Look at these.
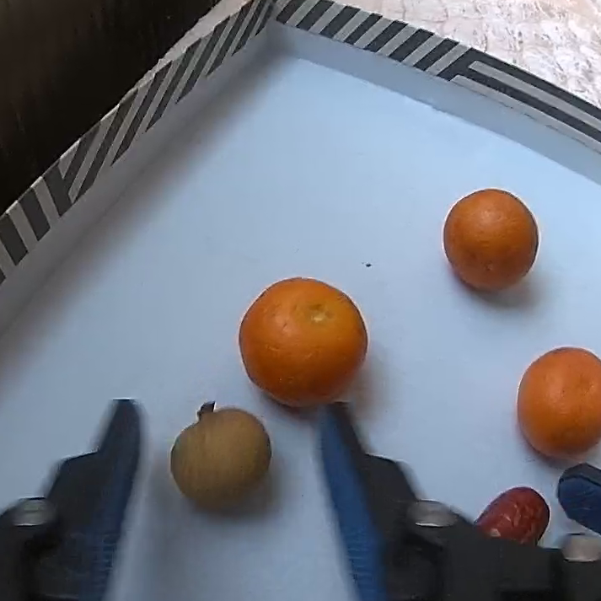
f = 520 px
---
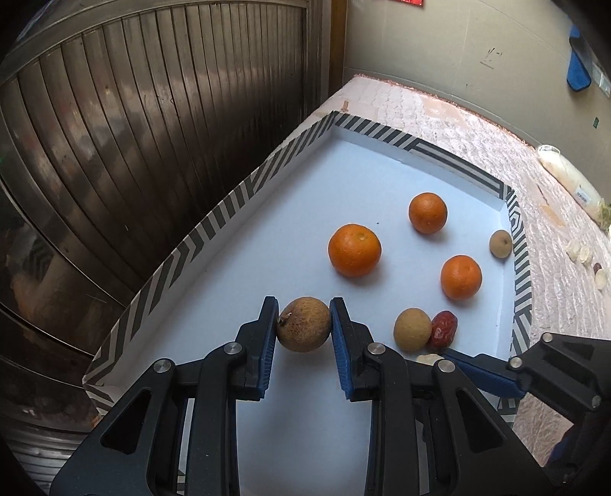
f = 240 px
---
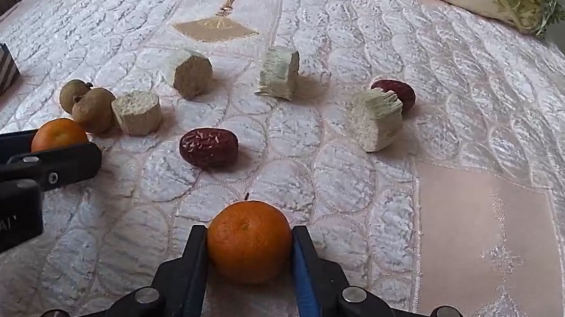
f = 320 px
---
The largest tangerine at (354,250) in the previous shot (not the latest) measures 1.3 inches across.
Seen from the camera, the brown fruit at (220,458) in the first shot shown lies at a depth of 4.5 inches.
